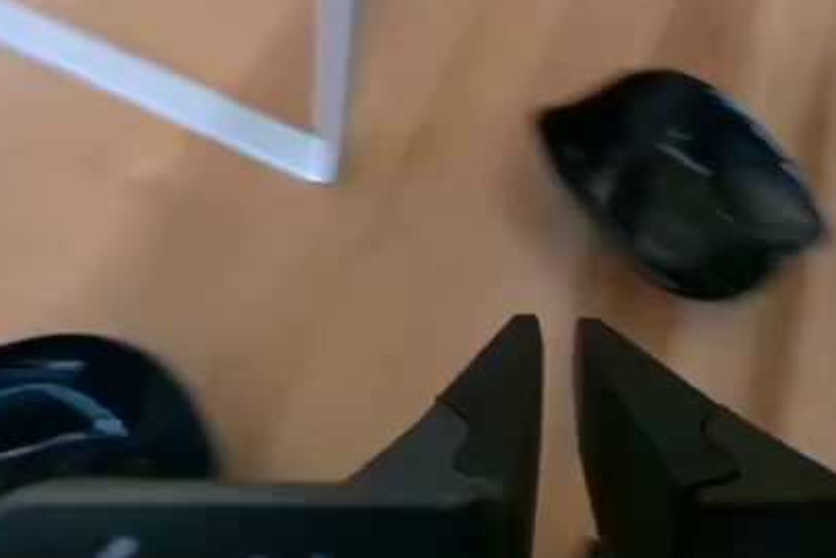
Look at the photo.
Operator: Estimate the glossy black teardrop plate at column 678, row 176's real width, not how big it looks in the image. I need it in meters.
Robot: 0.086 m
